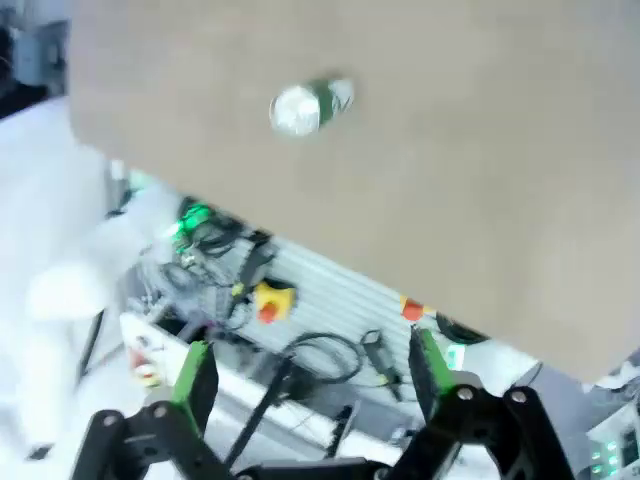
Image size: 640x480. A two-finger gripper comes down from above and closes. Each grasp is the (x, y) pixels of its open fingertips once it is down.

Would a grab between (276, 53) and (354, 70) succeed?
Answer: No

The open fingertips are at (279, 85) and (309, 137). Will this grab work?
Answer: Yes

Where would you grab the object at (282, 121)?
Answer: [[290, 77], [324, 134]]

